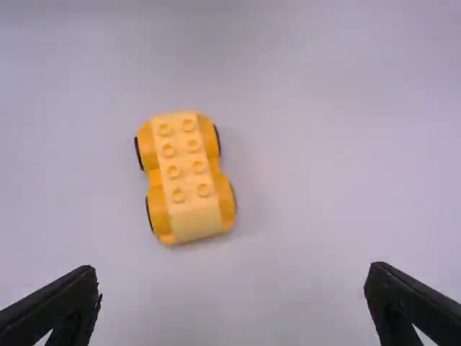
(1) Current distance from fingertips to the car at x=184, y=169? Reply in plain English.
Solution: approx 10.0 cm
